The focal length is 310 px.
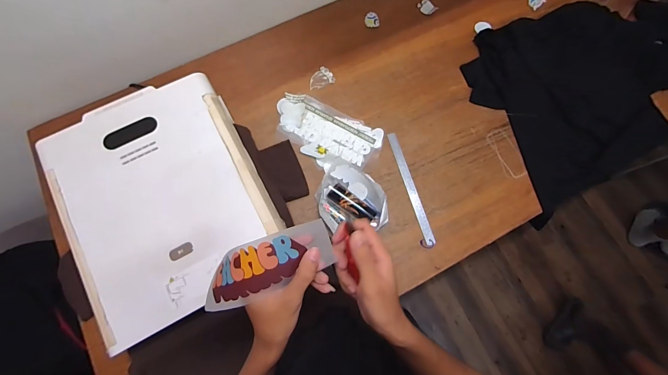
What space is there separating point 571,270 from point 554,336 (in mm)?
351

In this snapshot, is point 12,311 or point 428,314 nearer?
point 12,311

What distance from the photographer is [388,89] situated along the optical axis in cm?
94.6

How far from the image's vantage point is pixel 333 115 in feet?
3.017

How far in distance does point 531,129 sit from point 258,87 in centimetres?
81.8

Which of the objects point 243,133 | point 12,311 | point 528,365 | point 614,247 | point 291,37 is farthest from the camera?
point 614,247

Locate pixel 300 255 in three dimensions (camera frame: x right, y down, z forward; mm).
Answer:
(-37, 74, 335)

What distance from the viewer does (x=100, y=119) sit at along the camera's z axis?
0.711 metres

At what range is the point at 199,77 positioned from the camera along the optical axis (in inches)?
29.69

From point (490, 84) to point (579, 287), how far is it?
1.350m

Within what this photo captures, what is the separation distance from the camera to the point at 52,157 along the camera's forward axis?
2.228 ft

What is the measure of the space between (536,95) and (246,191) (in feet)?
2.879

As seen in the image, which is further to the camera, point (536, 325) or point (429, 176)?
point (536, 325)

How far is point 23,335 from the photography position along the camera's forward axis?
122.1 cm

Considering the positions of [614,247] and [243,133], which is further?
[614,247]

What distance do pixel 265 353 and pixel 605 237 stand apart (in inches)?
82.16

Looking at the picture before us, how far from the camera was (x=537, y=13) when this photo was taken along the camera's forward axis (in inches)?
41.13

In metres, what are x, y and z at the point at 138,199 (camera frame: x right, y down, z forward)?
(-0.420, 0.026, 0.665)

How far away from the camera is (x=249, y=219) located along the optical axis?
660 millimetres

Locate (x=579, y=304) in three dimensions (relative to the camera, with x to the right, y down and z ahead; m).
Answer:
(1.267, 0.604, 1.602)

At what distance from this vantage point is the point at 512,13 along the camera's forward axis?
104.7 centimetres

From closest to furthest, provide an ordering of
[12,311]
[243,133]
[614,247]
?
[243,133]
[12,311]
[614,247]

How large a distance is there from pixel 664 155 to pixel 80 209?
2387 millimetres
